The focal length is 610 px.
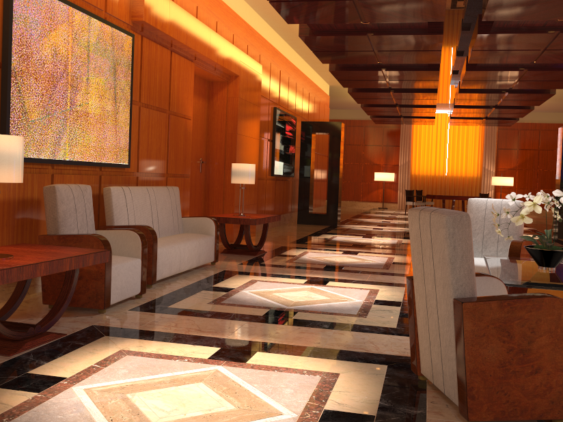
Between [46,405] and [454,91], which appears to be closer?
[46,405]

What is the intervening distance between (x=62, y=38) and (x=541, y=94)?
1174cm

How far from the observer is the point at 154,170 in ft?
24.1

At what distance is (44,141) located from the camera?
516cm

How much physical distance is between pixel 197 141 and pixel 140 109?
2716mm

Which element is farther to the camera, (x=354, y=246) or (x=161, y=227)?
(x=354, y=246)

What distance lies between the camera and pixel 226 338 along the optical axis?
407 cm

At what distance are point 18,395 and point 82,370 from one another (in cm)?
43

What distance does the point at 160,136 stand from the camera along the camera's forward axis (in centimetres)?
746

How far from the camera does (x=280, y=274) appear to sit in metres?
6.83

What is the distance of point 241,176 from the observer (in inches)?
329

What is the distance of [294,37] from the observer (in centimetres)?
1316

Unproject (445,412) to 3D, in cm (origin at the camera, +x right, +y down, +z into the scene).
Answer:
(78, 96, 288)

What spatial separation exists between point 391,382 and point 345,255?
5.62 m

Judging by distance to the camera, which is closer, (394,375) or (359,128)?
(394,375)

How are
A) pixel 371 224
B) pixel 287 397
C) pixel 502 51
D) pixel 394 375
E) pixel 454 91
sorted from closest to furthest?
pixel 287 397 < pixel 394 375 < pixel 502 51 < pixel 371 224 < pixel 454 91

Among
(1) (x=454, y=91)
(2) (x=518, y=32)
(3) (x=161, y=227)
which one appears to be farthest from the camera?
(1) (x=454, y=91)

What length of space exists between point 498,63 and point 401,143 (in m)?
14.2

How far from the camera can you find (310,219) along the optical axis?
576 inches

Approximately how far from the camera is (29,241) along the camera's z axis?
16.8 ft

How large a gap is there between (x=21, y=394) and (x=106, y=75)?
3.88 meters

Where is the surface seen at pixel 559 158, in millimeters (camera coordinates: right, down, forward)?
(6246, -1175, 13458)

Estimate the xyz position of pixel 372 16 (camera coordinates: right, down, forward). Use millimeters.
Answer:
(1211, -2581, 7949)
